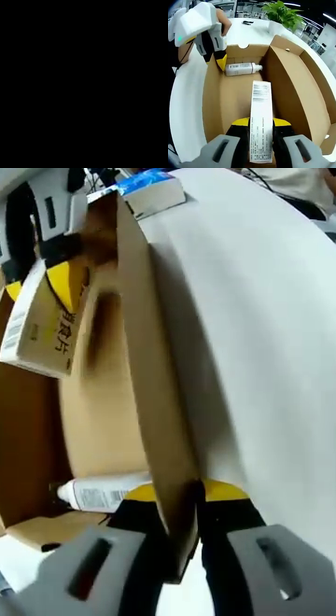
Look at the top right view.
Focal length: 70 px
Q1. Any idea how wide the small white plastic bottle at (242,68) is (centimeters)?
A1. Width-wise, the small white plastic bottle at (242,68) comes in at 3 centimeters.

Q2. How far is the small white plastic bottle at (242,68) from the barcode at (260,92) (centimeters)?
A2. The small white plastic bottle at (242,68) and the barcode at (260,92) sit about 13 centimeters from each other.

Q3. From where this photo was taken, how far away is the small white plastic bottle at (242,68) (centimeters)?
A3. The small white plastic bottle at (242,68) lies at roughly 20 centimeters from the camera.

Q4. How far away from the viewer does the barcode at (260,92) sit (centimeters)?
A4. The barcode at (260,92) is at a depth of 10 centimeters.

